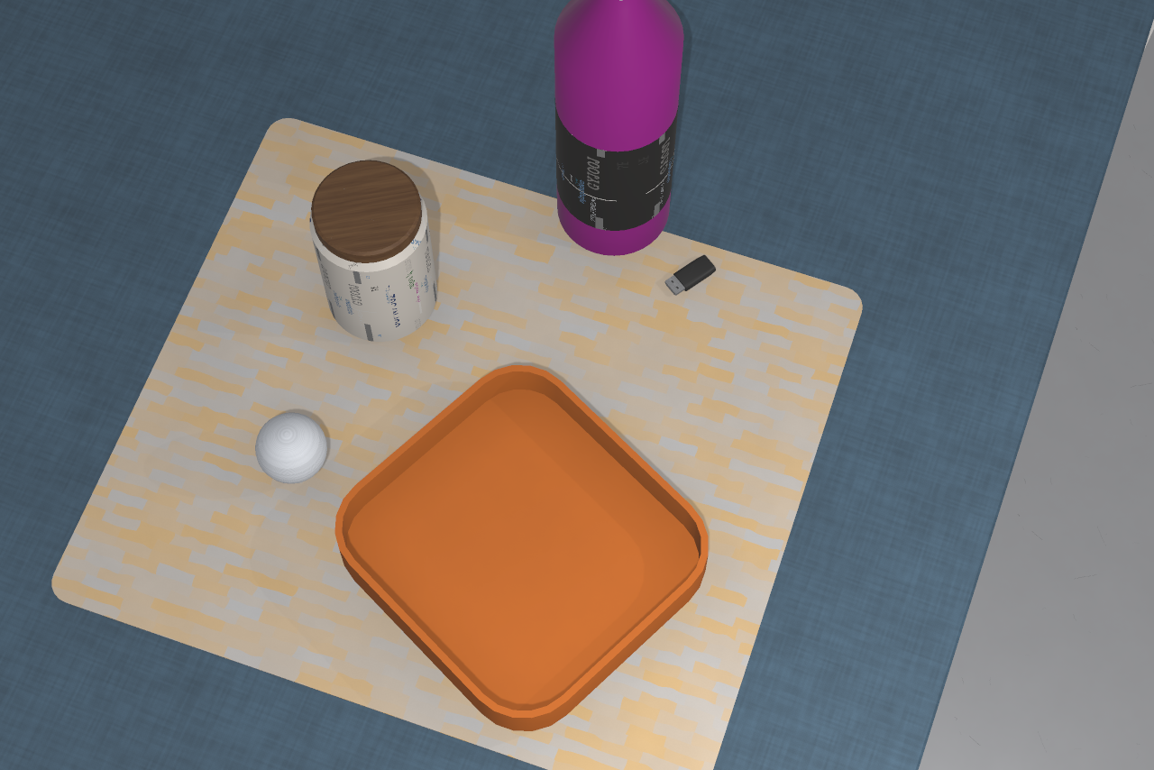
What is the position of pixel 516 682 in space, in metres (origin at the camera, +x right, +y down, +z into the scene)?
(-0.043, 0.209, 1.414)

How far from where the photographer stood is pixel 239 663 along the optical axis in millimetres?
1424

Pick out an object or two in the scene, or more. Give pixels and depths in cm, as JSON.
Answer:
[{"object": "plug", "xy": [691, 275], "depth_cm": 154.2}, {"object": "jar", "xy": [374, 250], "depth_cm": 140.3}]

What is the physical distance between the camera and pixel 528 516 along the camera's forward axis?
1.466 metres

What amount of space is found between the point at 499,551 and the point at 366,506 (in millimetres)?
104

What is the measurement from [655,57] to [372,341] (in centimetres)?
33.1

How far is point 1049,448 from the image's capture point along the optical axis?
245.0 centimetres

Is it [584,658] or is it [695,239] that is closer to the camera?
[584,658]

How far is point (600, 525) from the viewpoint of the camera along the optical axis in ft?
4.800

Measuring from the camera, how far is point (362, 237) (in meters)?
1.407

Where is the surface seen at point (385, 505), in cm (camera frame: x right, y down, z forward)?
(-14.0, 8.8, 146.9)

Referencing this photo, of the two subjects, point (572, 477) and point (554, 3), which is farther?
point (554, 3)

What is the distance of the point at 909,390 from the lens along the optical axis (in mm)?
1512

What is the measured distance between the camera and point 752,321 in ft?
5.035

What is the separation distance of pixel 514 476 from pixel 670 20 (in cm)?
35.5

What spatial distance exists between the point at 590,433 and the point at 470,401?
3.61 inches

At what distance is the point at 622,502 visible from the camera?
147.0 cm
